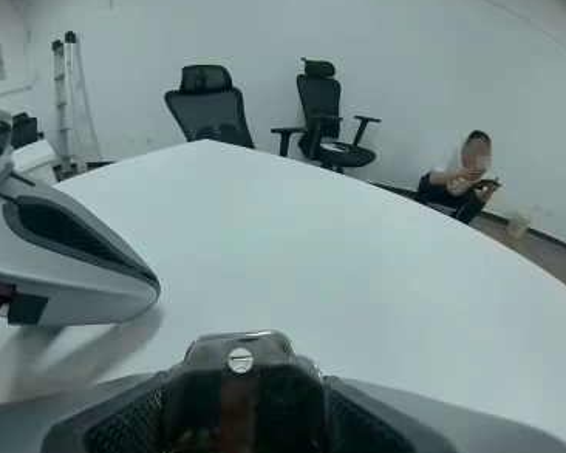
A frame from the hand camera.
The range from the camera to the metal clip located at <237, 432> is 0.06 meters.
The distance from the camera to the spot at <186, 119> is 1.25 meters.
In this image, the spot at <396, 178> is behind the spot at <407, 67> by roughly 0.54 meters.
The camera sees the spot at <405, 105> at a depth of 1.95 meters.
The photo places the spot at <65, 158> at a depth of 2.20 meters.
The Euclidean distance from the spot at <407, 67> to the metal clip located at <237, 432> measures 2.51 meters.
